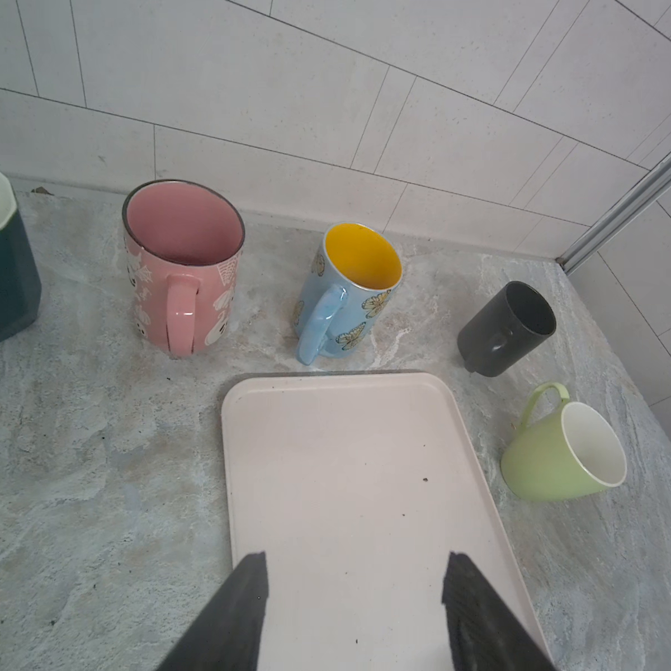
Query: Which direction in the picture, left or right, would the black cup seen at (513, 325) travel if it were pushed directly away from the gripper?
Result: Right.
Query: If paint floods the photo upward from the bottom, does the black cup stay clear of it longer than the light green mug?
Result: Yes.
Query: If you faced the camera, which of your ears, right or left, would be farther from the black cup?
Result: Right.
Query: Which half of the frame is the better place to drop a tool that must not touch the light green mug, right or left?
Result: Left.
